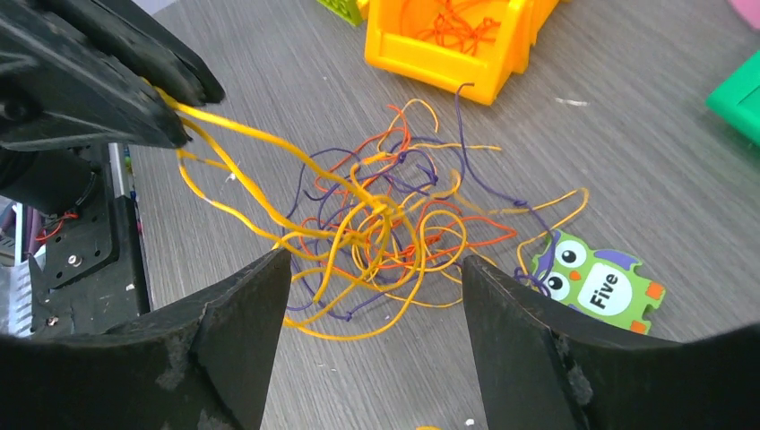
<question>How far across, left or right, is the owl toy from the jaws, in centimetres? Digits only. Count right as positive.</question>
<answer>12.6</answer>
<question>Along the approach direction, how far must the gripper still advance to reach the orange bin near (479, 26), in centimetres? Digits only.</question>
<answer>27.0</answer>
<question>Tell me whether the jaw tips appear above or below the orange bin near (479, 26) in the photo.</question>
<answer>Below</answer>
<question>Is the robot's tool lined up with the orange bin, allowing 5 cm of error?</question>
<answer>Nope</answer>
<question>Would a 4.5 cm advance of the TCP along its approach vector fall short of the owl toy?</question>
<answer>Nope</answer>
